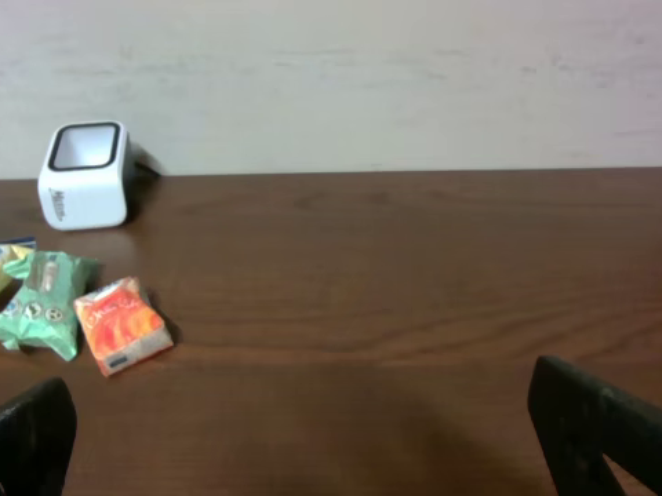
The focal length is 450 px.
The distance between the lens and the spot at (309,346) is thirteen inches.
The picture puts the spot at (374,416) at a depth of eleven inches.
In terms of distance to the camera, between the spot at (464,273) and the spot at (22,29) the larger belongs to the spot at (22,29).
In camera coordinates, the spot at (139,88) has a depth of twenty-one inches.
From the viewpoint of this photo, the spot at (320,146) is twenty-four inches away.
